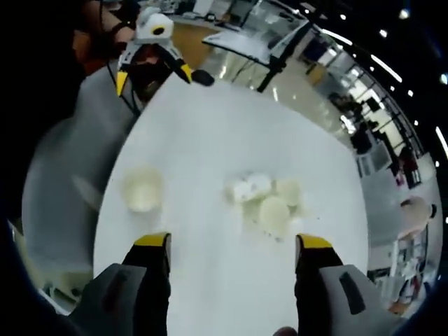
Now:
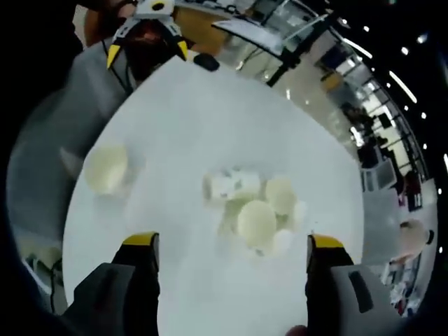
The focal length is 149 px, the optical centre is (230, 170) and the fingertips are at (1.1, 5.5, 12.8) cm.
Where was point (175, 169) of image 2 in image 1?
[197, 181]
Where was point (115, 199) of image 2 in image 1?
[149, 215]
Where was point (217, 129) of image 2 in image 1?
[225, 141]
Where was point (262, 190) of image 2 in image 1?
[273, 187]
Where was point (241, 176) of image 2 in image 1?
[255, 179]
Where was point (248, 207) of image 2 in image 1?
[266, 203]
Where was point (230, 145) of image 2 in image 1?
[238, 154]
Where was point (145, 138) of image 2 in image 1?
[164, 157]
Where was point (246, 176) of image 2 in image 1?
[258, 179]
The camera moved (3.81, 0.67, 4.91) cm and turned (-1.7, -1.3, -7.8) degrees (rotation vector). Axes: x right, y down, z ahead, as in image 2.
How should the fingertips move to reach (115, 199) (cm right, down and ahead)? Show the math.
In image 1: (149, 215)
Lens distortion: too large to triangulate
Depth by eye ~ 20.3 cm
Right of the camera ~ -20.7 cm
Down from the camera ~ 5.3 cm
Offset = (right, down, depth) - fingertips = (-20.7, 5.3, 20.3) - (1.1, 5.5, 12.8) = (-21.8, -0.2, 7.5) cm
Between the fingers? no
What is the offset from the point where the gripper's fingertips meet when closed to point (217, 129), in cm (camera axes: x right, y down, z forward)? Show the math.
In image 1: (225, 141)
Lens distortion: small
Corrected for the turn = (225, 141) rotated by (1.7, 1.3, 7.8) degrees = (233, 136)
Parallax in x = 233 - 217 = 16 px
Pixels from centre = 233 - 230 = 3 px
Depth = (focal length * move right - pixels from centre * move ahead) / parallax = (149 * 3.81 - 3 * 4.91) / 16 = (567.69 - 14.73) / 16 = 552.96 / 16 = 34.6 cm
Right of the camera ~ -3.2 cm
Down from the camera ~ -9.7 cm
Offset = (right, down, depth) - fingertips = (-3.2, -9.7, 34.6) - (1.1, 5.5, 12.8) = (-4.3, -15.2, 21.8) cm
Between the fingers? no
